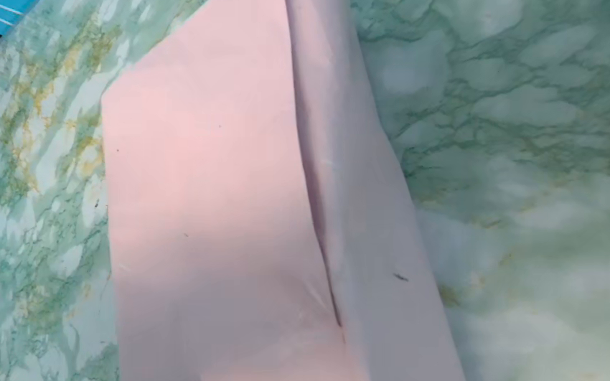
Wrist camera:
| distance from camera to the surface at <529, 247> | 189 millimetres |
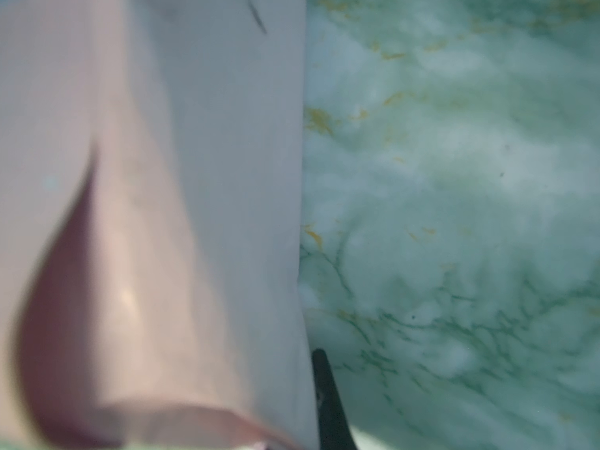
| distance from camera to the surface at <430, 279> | 90 millimetres |
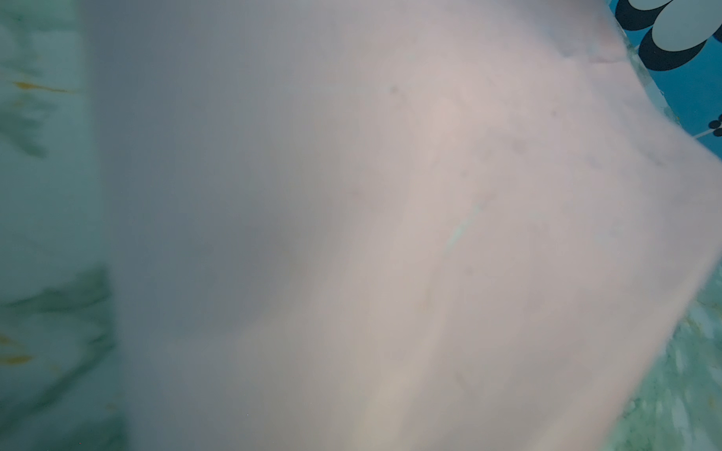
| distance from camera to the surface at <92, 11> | 97 millimetres |
